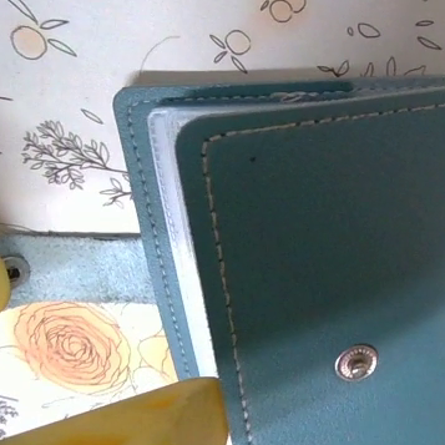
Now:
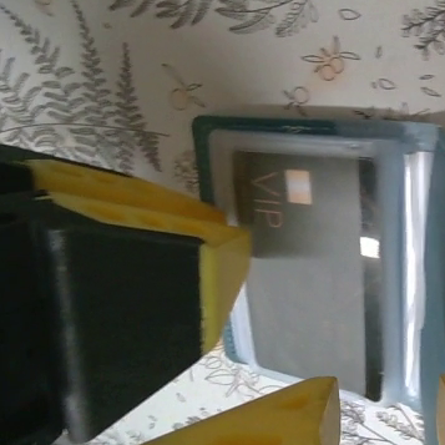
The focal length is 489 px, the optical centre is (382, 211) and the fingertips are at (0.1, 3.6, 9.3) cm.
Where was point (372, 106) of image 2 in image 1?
[345, 60]
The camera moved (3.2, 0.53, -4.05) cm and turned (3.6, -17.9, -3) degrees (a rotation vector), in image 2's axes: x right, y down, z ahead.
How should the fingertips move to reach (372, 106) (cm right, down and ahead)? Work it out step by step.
In image 1: (345, 60)
Lens distortion: small
With the camera's turn undone = (345, 60) rotated by (-3.6, 17.9, 3) degrees = (507, 92)
Disparity in x = 507 - 372 = 135 px
Pixels from centre = 507 - 382 = 125 px
Depth = (focal length × move right - pixels from centre × move ahead) / disparity = (489 × 3.2 - 125 × (-4.05)) / 135 = (1564.8 - (-506.25)) / 135 = 2071.05 / 135 = 15.3 cm
Right of the camera = (x - centre x) × depth / focal length = (372 - 382) × 15.3 / 489 = -0.3 cm
Down from the camera = (y - centre y) × depth / focal length = (106 - 211) × 15.3 / 489 = -3.3 cm
Offset = (right, down, depth) - fingertips = (-0.3, -3.3, 15.3) - (0.1, 3.6, 9.3) = (-0.4, -6.9, 6.0) cm
Between the fingers? no
